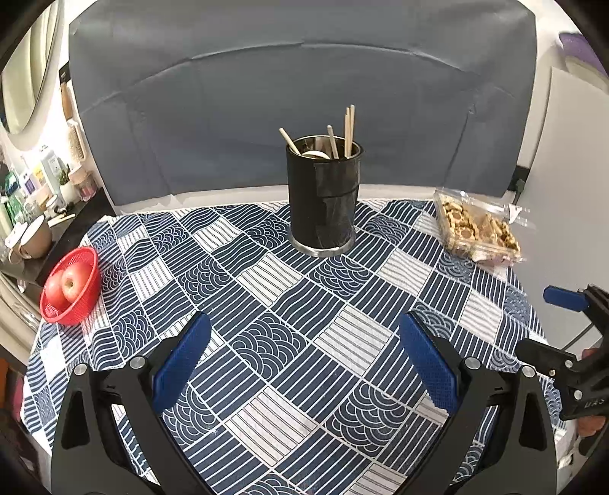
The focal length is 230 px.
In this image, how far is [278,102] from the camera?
1.233 ft

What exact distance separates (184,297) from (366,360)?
0.877 ft

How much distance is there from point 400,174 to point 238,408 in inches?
20.90

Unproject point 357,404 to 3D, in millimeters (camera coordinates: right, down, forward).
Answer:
(59, 172, 211)

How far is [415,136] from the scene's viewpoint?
41.4 cm

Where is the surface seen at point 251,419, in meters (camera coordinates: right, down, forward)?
(-0.057, 0.186, 0.199)

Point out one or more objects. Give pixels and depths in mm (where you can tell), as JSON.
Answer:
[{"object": "holder", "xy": [322, 198], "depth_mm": 300}, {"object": "apple", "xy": [74, 286]}]

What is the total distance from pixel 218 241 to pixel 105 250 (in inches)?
11.24

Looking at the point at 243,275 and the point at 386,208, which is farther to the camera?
the point at 386,208

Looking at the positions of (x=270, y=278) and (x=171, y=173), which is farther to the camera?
(x=171, y=173)

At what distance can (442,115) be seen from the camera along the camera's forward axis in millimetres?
370

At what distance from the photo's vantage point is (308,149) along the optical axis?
1.111ft

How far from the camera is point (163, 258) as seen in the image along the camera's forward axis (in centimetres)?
36.9

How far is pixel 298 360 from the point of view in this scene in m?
0.25

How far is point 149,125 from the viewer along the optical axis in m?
0.38

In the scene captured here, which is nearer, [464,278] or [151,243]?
[464,278]

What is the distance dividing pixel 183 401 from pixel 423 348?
26.7 centimetres

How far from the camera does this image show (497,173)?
448 millimetres
